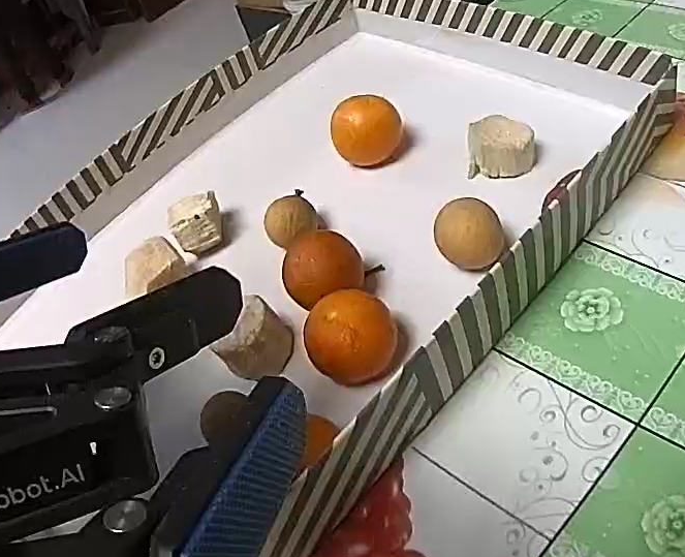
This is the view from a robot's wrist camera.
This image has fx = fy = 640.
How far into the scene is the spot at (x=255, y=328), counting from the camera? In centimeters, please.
approximately 23.2 centimetres
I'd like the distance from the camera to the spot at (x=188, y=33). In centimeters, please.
approximately 300.7 centimetres
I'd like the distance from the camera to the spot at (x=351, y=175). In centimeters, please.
approximately 30.3 centimetres
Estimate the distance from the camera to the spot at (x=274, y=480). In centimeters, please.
approximately 10.5 centimetres
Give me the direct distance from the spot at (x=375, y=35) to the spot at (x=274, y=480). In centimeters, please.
approximately 33.5 centimetres
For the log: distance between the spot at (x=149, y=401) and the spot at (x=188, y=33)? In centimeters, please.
approximately 311.4 centimetres
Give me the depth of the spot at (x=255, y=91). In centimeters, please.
approximately 36.5 centimetres
